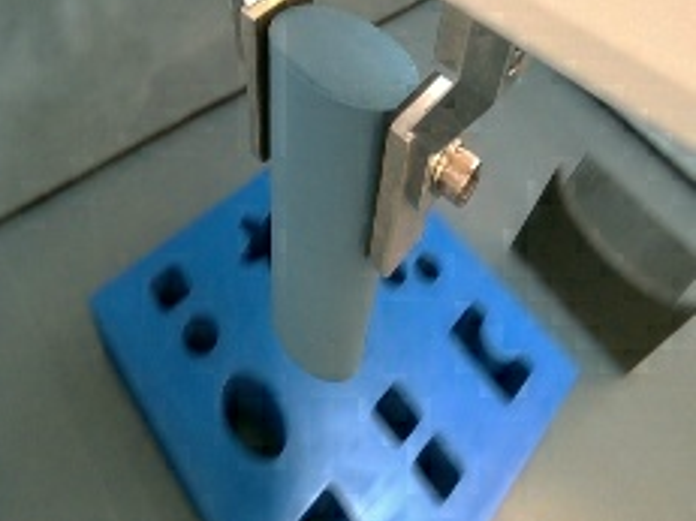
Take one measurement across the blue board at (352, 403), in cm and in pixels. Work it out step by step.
Physical span: about 23.0 cm
Edge pixels: (201, 509), (507, 295)
Apparent span = sqrt((507 - 201)^2 + (509 - 295)^2) = 373 px
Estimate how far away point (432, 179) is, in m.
0.115
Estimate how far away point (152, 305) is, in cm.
29.2
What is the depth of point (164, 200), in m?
0.392
